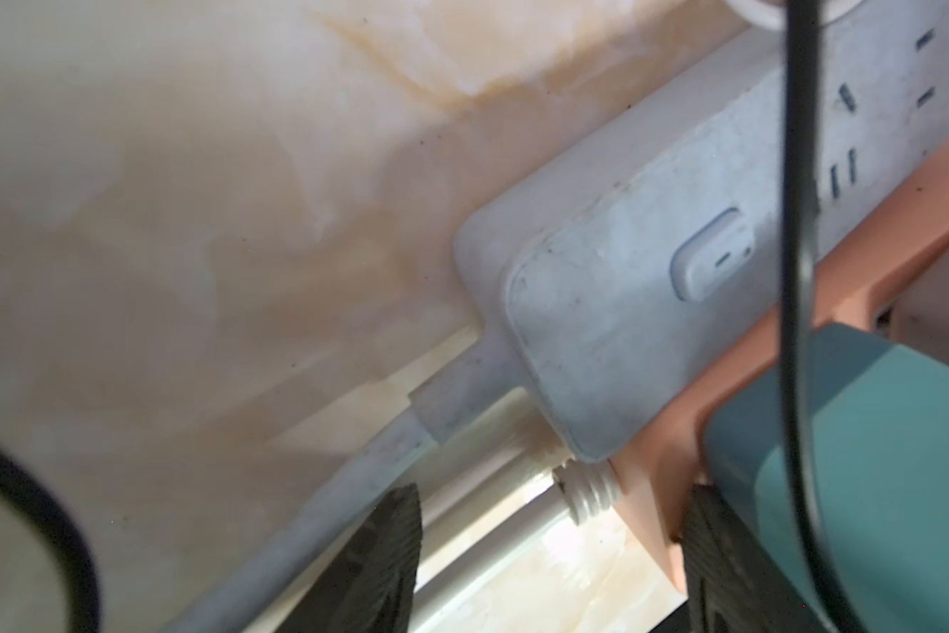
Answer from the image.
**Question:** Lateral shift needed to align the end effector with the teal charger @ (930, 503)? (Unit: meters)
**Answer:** 0.055 to the right

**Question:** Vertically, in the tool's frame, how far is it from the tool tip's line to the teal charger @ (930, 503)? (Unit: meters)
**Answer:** 0.028 up

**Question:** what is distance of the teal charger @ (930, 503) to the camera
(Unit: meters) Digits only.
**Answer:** 0.068

